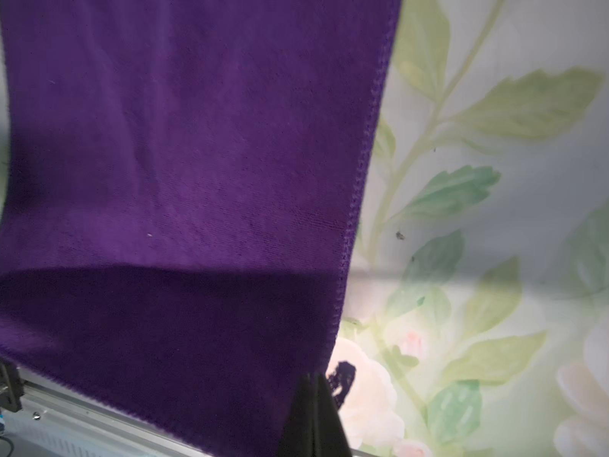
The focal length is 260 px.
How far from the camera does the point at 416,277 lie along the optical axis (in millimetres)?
147

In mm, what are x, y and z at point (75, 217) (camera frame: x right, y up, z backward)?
(-167, 7, -187)

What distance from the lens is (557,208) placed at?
12.2 centimetres

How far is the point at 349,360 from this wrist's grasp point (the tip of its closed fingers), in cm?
8.6

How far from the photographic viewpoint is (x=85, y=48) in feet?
0.538

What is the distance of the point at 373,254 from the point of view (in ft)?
0.497

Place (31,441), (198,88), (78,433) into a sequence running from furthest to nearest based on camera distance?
(31,441), (78,433), (198,88)

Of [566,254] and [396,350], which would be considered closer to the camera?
[566,254]

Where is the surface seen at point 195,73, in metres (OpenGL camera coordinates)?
(-0.061, 0.081, -0.146)

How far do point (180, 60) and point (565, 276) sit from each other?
228 millimetres

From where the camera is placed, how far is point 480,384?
14.9 cm

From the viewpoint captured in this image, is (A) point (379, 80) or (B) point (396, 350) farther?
(B) point (396, 350)

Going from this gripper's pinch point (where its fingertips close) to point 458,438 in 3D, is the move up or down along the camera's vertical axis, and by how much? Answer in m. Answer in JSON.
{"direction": "down", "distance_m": 0.071}

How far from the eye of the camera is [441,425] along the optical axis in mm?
160

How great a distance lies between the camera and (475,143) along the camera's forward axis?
12.7 centimetres

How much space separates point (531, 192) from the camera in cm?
12.4

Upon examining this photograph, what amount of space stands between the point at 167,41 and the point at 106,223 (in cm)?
11.8

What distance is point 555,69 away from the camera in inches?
4.46

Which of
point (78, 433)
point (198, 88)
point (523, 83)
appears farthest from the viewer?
point (78, 433)

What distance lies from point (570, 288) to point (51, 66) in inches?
13.18

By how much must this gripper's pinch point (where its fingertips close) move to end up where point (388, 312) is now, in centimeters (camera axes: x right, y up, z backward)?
(5.1, 0.5, -6.2)

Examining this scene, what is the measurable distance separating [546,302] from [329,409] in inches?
5.20

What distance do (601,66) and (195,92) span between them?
0.191 meters

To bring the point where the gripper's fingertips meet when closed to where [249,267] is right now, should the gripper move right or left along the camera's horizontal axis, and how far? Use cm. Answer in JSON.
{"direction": "left", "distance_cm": 3.6}

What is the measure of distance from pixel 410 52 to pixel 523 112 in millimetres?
58

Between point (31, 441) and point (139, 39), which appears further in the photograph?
point (31, 441)

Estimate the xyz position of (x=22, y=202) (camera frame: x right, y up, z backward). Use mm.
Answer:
(-224, 19, -204)
